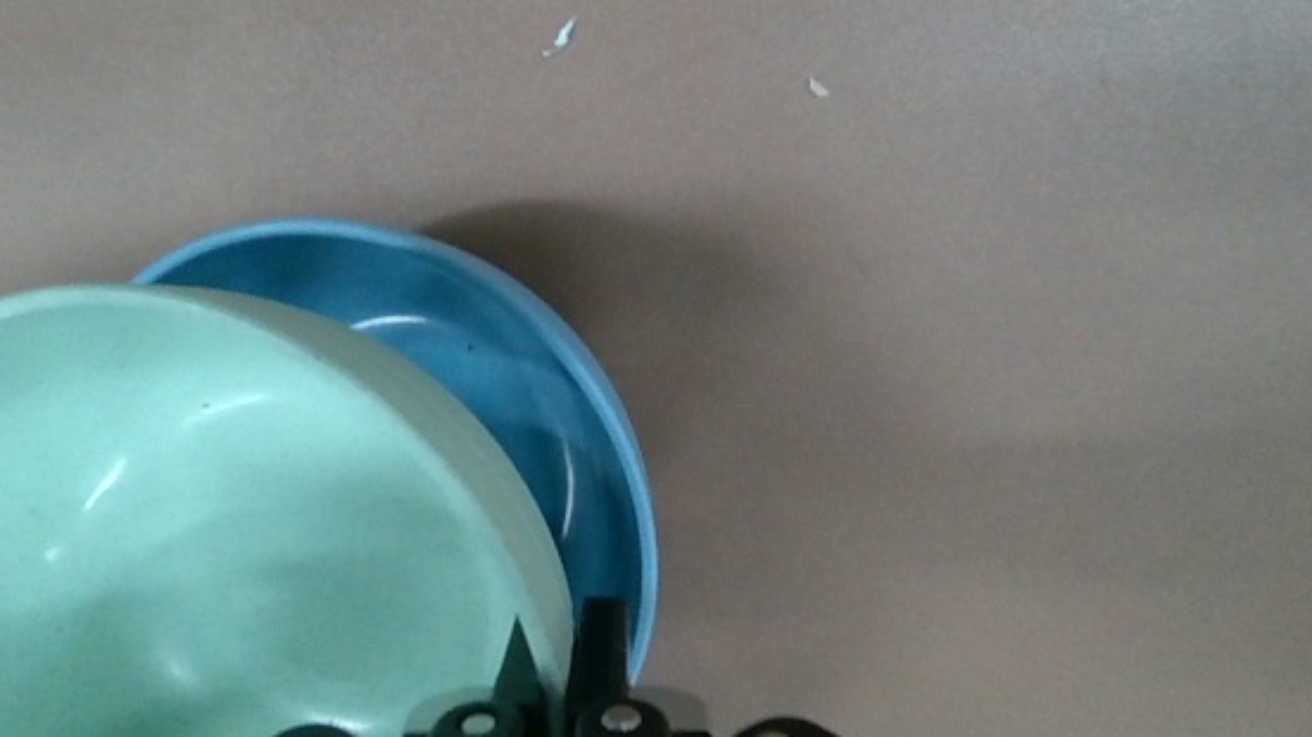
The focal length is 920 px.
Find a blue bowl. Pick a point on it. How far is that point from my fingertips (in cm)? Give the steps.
Where the fingertips would meet: pixel (572, 647), depth ≈ 16.4 cm
Blue bowl: pixel (462, 319), depth ≈ 21.0 cm
Forward = object depth - fingertip depth = 21.0 - 16.4 = 4.6 cm
Right of the fingertips ≈ -2.8 cm
Down from the fingertips ≈ -5.8 cm
Distance = √(forward² + right² + down²) = √(4.6² + (-2.8)² + (-5.8)²) = 7.9 cm
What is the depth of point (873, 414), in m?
0.213
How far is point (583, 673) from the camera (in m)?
0.132
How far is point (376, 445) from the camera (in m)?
0.173
